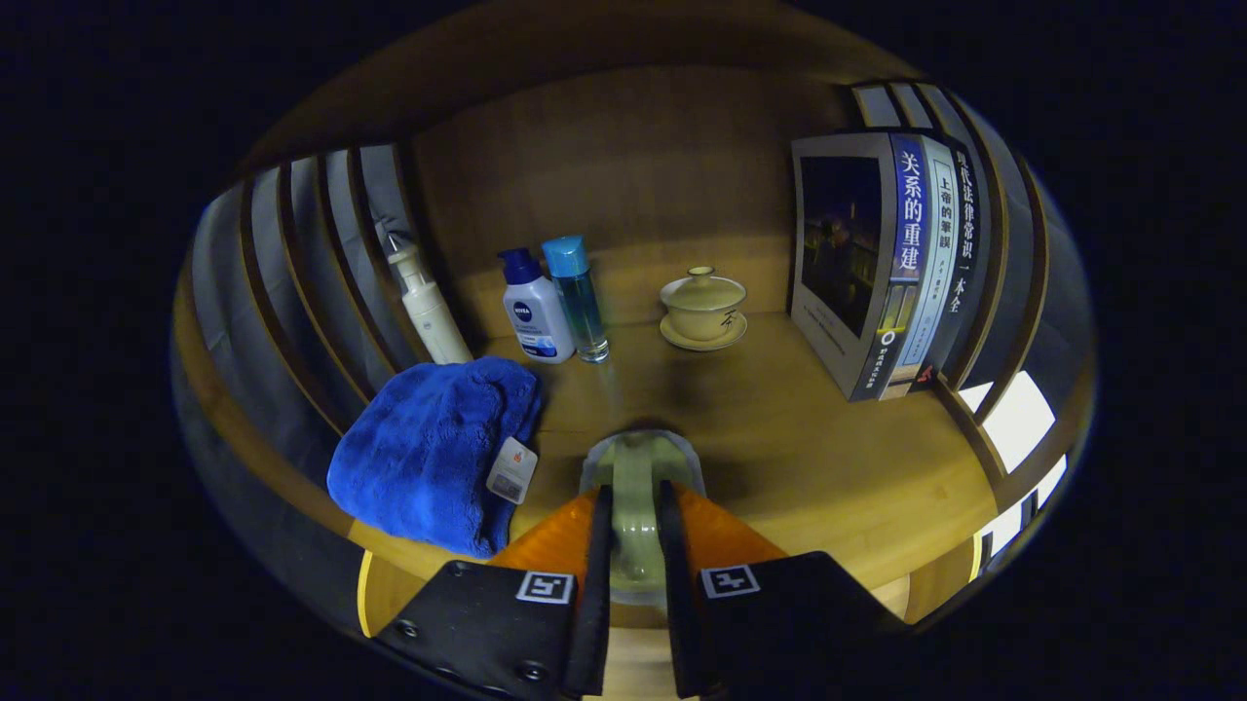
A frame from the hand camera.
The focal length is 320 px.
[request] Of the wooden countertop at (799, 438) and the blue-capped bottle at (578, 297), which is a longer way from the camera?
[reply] the blue-capped bottle
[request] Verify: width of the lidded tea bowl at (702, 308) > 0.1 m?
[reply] no
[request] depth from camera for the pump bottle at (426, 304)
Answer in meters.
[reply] about 0.277 m
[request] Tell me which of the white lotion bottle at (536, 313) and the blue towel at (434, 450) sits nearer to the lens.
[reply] the blue towel
